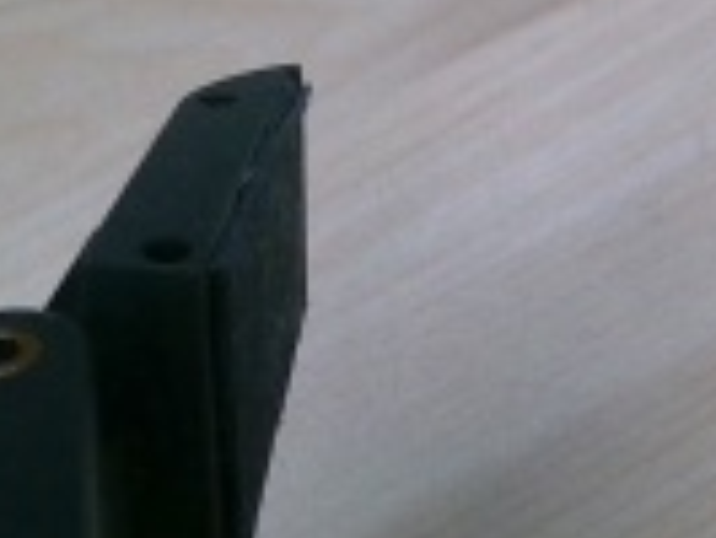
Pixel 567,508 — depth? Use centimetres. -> approximately 13.7 centimetres
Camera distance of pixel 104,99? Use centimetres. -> approximately 16.9 centimetres
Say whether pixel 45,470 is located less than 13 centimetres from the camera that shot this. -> yes
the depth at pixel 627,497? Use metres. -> approximately 0.137 metres
